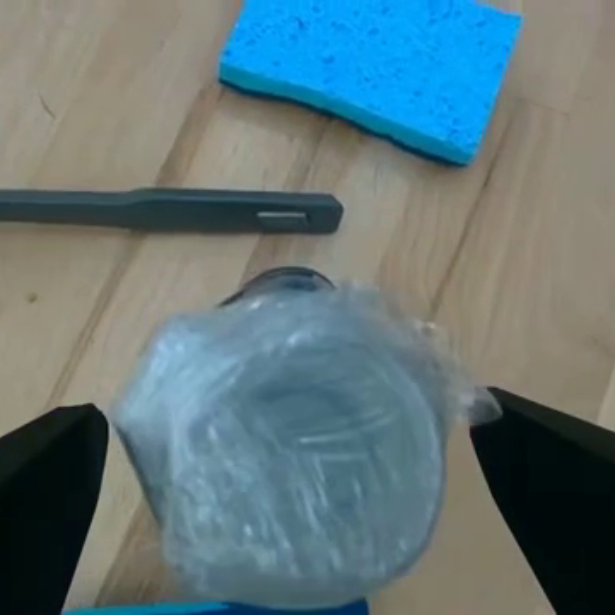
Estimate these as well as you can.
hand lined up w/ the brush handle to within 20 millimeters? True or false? False.
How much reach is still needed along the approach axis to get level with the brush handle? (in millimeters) 108
